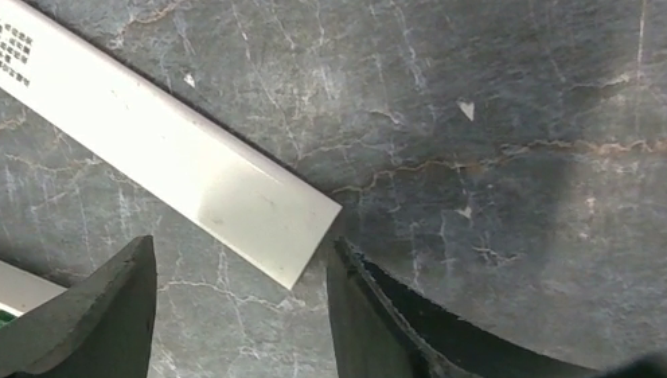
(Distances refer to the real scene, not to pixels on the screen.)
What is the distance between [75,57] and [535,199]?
12.8 cm

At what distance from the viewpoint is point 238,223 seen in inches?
6.36

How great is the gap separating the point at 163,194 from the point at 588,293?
111 millimetres

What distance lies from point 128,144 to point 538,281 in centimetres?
11.4

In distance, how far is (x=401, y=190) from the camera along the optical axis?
0.478ft

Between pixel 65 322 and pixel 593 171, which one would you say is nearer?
pixel 65 322

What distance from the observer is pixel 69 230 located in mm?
182

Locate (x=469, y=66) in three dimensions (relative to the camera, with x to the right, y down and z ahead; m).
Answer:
(0.030, -0.027, 0.134)

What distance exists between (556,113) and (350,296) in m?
0.06

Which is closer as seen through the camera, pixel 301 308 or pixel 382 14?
pixel 382 14

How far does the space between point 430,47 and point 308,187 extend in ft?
0.15

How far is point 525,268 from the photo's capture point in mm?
142

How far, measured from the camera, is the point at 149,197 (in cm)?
16.9

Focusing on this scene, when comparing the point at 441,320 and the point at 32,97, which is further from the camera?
the point at 32,97

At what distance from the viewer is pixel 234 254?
0.542 feet

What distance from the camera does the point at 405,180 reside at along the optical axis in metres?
0.14

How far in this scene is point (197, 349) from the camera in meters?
0.18

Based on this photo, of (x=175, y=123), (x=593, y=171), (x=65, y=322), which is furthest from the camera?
(x=175, y=123)

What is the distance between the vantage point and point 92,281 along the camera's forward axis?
105 millimetres

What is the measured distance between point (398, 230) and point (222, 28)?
0.07 m

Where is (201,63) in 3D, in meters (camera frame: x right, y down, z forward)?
(-0.036, -0.034, 0.152)

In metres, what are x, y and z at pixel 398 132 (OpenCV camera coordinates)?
(0.015, -0.013, 0.142)

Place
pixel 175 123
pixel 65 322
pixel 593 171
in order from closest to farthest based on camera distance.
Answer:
pixel 65 322 < pixel 593 171 < pixel 175 123
